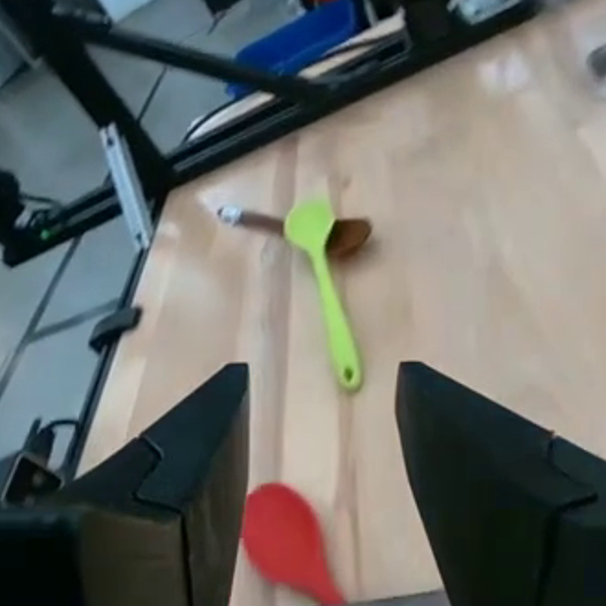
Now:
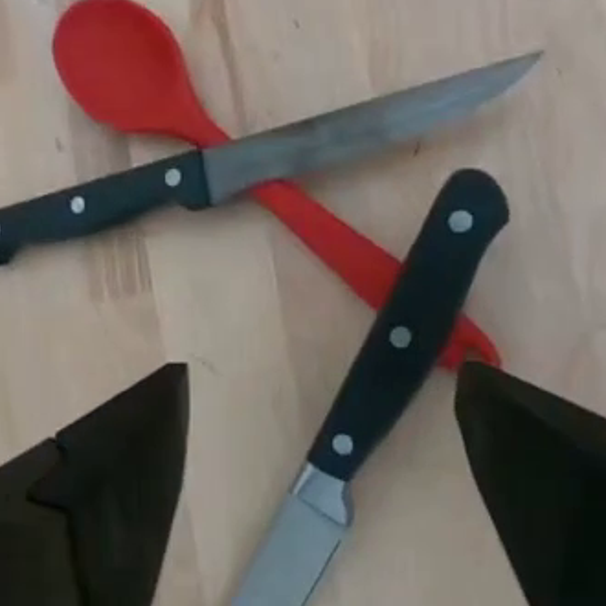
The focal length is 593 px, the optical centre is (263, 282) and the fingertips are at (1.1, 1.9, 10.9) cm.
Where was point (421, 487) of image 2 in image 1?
out of view
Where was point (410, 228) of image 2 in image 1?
out of view
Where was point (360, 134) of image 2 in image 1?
out of view
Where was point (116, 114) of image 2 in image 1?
[270, 568]
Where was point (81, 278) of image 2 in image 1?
out of view
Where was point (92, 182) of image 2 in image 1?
out of view
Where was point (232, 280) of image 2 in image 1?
out of view
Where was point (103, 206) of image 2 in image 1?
out of view
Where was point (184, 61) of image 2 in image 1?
[325, 545]
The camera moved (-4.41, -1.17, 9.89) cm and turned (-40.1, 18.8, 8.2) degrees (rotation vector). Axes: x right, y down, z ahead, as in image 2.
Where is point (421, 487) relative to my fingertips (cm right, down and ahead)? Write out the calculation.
Same point in image 1: out of view, so can't triangulate
Estimated depth ≈ 19.1 cm
Right of the camera = (x − centre x) × depth / focal length = (421 − 263) × 19.1 / 593 = 5.1 cm
Down from the camera = (y − centre y) × depth / focal length = (487 − 282) × 19.1 / 593 = 6.6 cm
Offset = (right, down, depth) − fingertips = (5.1, 6.6, 19.1) − (1.1, 1.9, 10.9) = (4.0, 4.7, 8.2) cm
Would closing now pinch that exact spot? no
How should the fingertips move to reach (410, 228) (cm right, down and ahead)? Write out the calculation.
Same point in image 1: out of view, so can't triangulate
Estimated depth ≈ 19.9 cm
Right of the camera = (x − centre x) × depth / focal length = (410 − 263) × 19.9 / 593 = 4.9 cm
Down from the camera = (y − centre y) × depth / focal length = (228 − 282) × 19.9 / 593 = -1.8 cm
Offset = (right, down, depth) − fingertips = (4.9, -1.8, 19.9) − (1.1, 1.9, 10.9) = (3.8, -3.7, 9.0) cm
Would closing now pinch that exact spot? no
